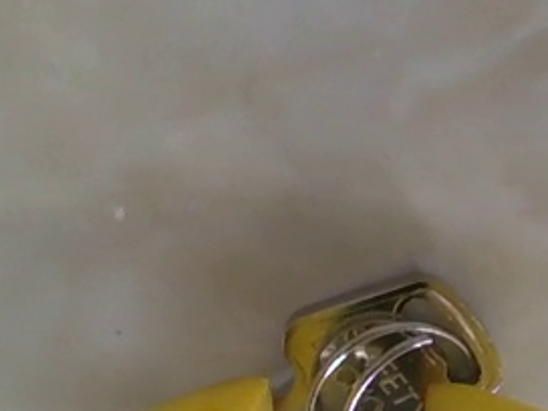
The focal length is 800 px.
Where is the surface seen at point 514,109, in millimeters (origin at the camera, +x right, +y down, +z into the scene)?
(27, -11, 85)

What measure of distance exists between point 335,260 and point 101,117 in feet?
0.103

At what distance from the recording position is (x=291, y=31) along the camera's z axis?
83mm

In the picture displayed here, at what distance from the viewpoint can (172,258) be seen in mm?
96

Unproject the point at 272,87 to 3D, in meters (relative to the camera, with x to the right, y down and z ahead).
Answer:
(0.000, -0.013, 0.086)

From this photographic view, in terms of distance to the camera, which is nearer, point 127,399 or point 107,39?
point 107,39

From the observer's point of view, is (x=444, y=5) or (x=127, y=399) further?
(x=127, y=399)

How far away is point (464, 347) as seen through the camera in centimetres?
9.4

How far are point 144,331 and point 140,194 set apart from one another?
1.9cm

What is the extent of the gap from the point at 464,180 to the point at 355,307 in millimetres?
20

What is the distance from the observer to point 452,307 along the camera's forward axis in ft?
0.310

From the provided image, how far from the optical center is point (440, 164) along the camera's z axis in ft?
0.291

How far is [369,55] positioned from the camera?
8.4 centimetres

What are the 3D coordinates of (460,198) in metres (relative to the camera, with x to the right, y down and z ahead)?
(0.022, -0.001, 0.090)

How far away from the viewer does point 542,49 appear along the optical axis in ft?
0.270

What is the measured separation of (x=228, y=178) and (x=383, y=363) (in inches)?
1.09

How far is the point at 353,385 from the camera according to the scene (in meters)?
0.093

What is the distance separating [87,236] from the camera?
96 millimetres

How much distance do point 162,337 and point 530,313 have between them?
0.045 metres
